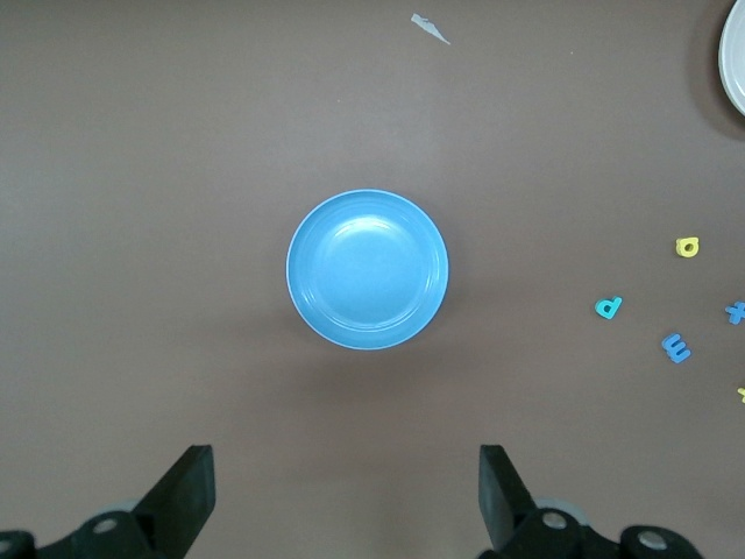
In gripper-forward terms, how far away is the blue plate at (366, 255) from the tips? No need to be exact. Estimated 0.41 metres.
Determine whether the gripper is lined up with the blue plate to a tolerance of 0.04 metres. no
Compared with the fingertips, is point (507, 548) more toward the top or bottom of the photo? Point (507, 548) is closer to the bottom edge than the fingertips.
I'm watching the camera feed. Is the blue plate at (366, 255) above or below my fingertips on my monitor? In the photo, the blue plate at (366, 255) is above the fingertips.
